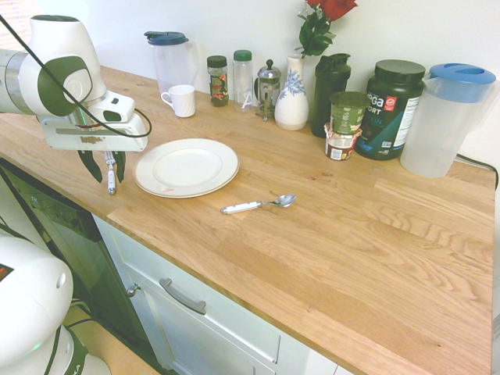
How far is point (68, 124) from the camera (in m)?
0.61
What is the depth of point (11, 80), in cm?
43.8
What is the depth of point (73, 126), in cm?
61.3
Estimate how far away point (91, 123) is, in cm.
58.5
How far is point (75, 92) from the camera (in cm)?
48.0
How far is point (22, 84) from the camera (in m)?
0.44
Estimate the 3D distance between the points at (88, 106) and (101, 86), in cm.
4.7
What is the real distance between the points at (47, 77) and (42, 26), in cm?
9.7
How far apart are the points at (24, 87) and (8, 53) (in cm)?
6.0
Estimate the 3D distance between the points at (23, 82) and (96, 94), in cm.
13.5
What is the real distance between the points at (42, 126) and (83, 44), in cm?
20.5
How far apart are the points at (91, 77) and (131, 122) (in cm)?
11.0
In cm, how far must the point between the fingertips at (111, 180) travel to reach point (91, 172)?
4.7
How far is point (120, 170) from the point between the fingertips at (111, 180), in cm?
5.2
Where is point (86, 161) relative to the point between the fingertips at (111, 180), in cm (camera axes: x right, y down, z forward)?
-3.2, -4.0, -5.1
